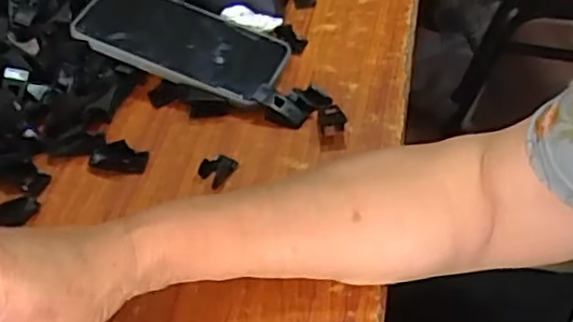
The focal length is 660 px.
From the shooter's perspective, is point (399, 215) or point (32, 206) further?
point (32, 206)

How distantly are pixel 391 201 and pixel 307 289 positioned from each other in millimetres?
77

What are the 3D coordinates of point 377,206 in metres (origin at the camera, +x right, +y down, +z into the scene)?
(0.051, 0.025, 0.375)

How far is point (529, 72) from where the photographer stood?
1.201 m

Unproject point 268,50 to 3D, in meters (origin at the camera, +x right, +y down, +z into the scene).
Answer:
(-0.015, -0.091, 0.541)

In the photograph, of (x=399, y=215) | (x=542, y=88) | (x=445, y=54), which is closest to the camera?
(x=399, y=215)

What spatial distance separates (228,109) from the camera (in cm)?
50.3

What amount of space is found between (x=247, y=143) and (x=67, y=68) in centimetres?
15.8

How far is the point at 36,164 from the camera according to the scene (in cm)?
47.7

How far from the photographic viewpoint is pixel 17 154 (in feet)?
1.542

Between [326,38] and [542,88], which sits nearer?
[326,38]

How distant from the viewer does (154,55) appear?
51.6 centimetres

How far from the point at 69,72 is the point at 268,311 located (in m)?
0.253

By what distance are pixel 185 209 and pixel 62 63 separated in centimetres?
22.0

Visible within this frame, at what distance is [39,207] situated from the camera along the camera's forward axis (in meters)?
0.449

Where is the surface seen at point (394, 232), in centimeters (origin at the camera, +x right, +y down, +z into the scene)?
(6.0, 4.0, 37.5)

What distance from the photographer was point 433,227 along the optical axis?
37.7 cm

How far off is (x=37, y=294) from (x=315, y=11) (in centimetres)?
37.0

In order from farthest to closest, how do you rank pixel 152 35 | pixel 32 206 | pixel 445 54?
pixel 445 54, pixel 152 35, pixel 32 206

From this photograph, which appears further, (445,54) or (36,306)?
(445,54)

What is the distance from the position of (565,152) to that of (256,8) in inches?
12.39

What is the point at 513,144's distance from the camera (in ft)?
1.252

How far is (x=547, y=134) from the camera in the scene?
1.104ft
